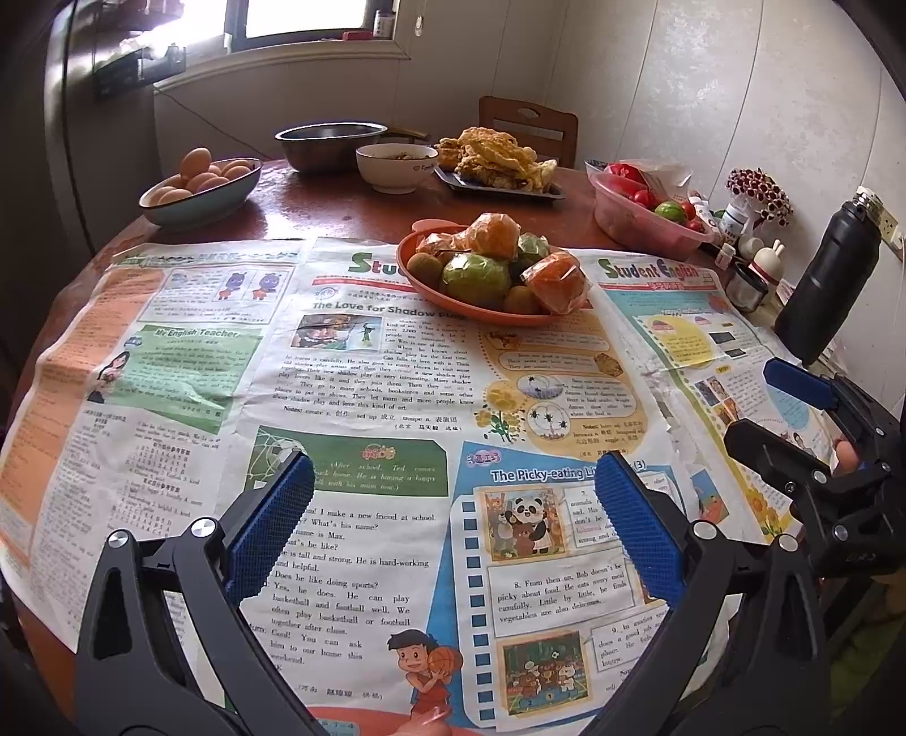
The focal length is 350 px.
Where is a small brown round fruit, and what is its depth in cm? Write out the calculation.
Location: (426, 269)
Edge pixels: (409, 259), (440, 276)
Apparent size = √((440 − 409)² + (276 − 259)²) = 35 px
Physical size ≈ 2.7 cm
Depth = focal length × physical size / apparent size = 350 × 2.7 / 35 = 27.0 cm
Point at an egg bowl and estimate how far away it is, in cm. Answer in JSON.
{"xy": [215, 202], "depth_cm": 31.1}
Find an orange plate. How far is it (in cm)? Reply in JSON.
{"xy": [407, 249], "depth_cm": 27.7}
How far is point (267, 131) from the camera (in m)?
0.878
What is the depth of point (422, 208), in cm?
40.7
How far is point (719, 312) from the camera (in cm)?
36.0
